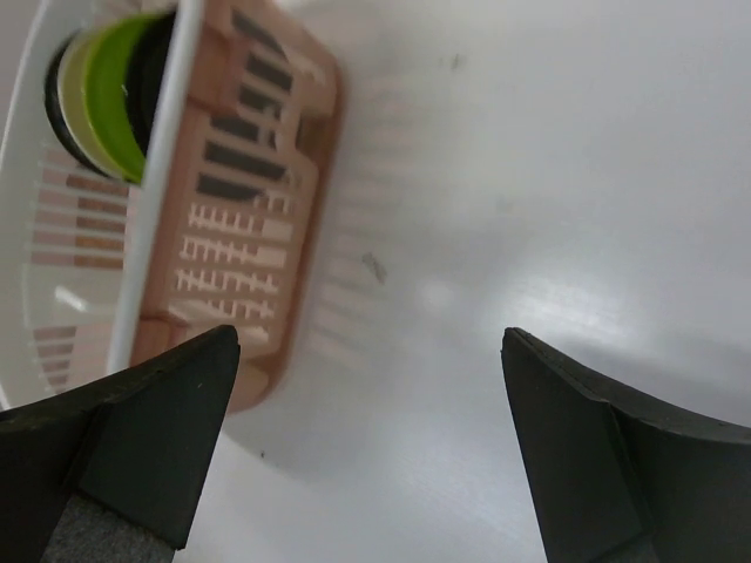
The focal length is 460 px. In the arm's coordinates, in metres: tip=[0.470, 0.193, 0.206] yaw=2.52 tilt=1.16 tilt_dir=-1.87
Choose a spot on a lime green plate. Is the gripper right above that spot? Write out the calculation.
Lime green plate: at (106, 93)
Going straight down, the gripper lands at: (542, 350)
Gap right in the picture ≈ -0.274 m
Gap up in the picture ≈ 0.199 m
Picture right, in the arm's axes = (cos(yaw), sin(yaw)) = (cos(2.52), sin(2.52)) = (-0.813, 0.582)
Picture up, in the arm's axes = (-sin(yaw), cos(yaw)) = (-0.582, -0.813)
Move = gap right × picture right + gap up × picture up = -0.274 × (-0.813, 0.582) + 0.199 × (-0.582, -0.813) = (0.107, -0.321) m
Target = tip + move = (0.470, 0.193) + (0.107, -0.321) = (0.577, -0.128) m
Distance to move = √(0.107² + (-0.321)²) = 0.338 m
Lined up (within 0.02 m)? 0.338 ≥ 0.02, so no
